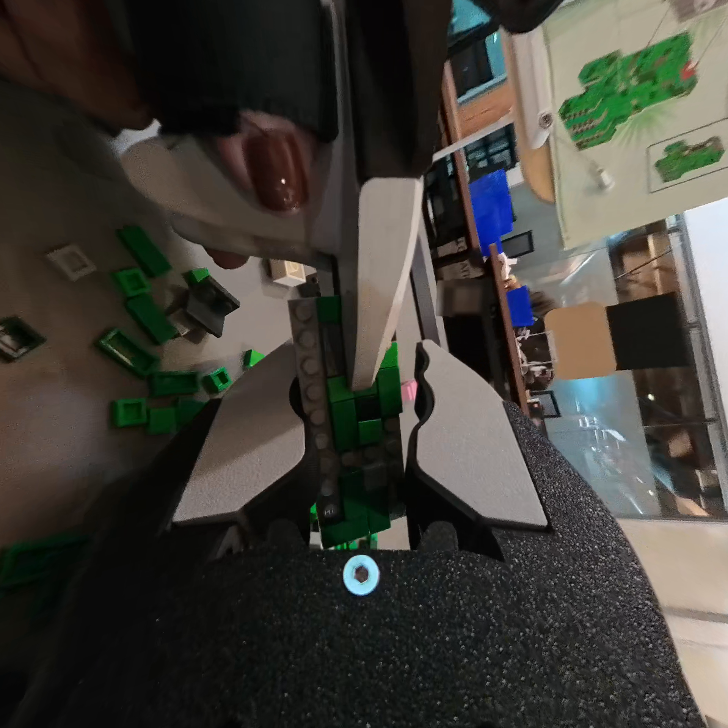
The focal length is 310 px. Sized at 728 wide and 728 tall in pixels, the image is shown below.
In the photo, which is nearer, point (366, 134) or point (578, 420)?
point (366, 134)

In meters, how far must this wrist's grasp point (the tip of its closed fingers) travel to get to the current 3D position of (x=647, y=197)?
0.352

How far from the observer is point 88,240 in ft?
0.300

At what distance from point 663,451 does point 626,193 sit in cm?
402.4

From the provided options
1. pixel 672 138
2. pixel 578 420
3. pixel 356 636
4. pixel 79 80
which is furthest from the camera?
pixel 578 420

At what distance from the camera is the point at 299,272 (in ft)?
0.557

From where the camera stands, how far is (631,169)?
0.956ft

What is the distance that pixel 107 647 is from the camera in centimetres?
4.5

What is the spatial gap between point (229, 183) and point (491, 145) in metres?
4.194

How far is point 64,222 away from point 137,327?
3.3cm

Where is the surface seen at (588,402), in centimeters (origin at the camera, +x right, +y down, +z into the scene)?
(241.2, 41.0, 328.4)

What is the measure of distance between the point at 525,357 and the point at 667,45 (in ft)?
4.857

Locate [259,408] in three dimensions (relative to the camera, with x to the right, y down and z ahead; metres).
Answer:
(-0.030, 0.013, 0.087)

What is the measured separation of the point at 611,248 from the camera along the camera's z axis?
126.60 inches

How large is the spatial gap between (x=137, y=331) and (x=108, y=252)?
0.084 feet

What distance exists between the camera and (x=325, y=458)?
0.094 m

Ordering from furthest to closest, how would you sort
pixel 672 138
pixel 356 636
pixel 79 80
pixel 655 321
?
pixel 655 321 > pixel 672 138 > pixel 79 80 > pixel 356 636

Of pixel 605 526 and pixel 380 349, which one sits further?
pixel 380 349

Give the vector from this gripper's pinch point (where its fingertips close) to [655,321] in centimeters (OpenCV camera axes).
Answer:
(115.2, -15.7, 106.5)

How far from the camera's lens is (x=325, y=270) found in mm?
101

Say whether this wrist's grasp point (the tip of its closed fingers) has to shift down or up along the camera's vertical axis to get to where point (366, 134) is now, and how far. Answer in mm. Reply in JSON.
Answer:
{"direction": "up", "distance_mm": 35}

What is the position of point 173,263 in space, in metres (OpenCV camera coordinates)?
(-0.072, -0.038, 0.115)

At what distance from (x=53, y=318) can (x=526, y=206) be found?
4170 millimetres

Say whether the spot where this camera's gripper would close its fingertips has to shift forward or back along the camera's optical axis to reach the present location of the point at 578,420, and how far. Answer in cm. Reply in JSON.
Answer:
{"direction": "forward", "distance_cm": 319.1}

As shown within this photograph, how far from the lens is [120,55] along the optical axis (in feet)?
0.221

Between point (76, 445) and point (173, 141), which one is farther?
point (76, 445)

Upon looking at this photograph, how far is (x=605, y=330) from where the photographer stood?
1.336 meters
